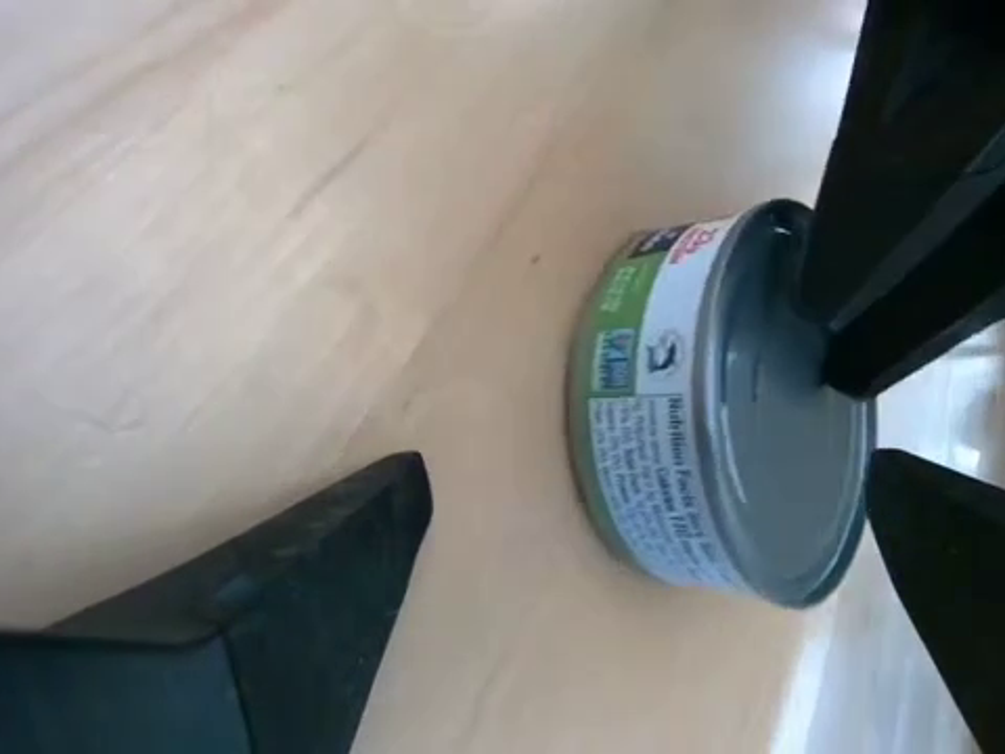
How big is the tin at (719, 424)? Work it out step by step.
Physical size ≈ 7.1 cm
Edges: (669, 229), (763, 596)
Size in the image = √((763 - 669)² + (596 - 229)²) = 379 px
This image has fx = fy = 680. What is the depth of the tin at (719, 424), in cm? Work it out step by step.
Depth = focal length · physical size / size in the image = 680 · 7.1 / 379 = 12.7 cm
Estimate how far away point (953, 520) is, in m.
0.083
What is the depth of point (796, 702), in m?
0.198
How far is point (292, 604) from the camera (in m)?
0.070
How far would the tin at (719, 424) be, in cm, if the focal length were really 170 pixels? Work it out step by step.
Depth = focal length · physical size / size in the image = 170 · 7.1 / 379 = 3.2 cm
